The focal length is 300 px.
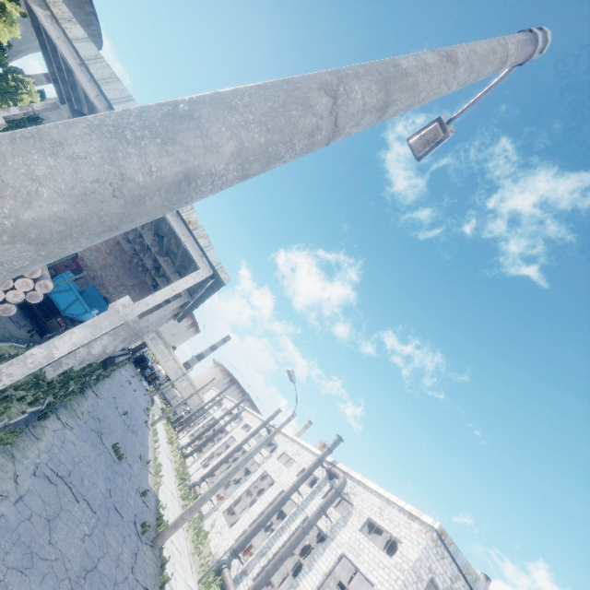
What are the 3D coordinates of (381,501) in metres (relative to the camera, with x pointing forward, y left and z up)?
(19.50, -5.70, -13.68)

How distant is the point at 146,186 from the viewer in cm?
101

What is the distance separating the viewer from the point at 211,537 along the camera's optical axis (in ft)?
82.8

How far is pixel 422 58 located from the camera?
1.83 metres

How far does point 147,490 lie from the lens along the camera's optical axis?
16875mm

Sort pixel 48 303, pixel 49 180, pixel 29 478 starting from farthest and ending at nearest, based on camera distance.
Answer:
1. pixel 48 303
2. pixel 29 478
3. pixel 49 180

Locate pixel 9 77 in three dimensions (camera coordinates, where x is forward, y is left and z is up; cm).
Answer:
(3181, 3077, 2341)

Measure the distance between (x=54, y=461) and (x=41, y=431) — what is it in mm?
1216

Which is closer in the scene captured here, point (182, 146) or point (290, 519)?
point (182, 146)

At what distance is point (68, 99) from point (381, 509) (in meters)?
30.0

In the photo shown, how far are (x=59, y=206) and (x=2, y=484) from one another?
415 inches

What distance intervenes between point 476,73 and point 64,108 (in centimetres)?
2256

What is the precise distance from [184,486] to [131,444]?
1183 cm

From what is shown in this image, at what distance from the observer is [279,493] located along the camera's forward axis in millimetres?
25688

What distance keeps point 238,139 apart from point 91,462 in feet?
56.1

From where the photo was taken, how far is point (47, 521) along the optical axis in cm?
816

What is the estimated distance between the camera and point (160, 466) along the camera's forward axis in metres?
24.2

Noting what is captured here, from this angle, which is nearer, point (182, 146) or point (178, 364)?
point (182, 146)

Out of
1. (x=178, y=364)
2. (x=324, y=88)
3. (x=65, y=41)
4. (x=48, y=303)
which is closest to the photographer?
(x=324, y=88)

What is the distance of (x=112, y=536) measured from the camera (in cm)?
1082

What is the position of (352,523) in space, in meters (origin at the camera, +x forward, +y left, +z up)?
(19.25, -3.76, -14.89)

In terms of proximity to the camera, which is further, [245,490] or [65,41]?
[245,490]

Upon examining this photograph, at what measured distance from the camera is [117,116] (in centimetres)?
98
